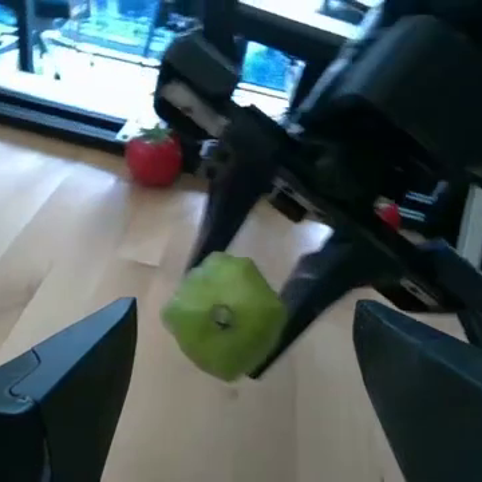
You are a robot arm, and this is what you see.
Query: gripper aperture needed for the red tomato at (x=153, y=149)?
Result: 6.6cm.
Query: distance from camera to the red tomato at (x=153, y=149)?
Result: 50.8cm.
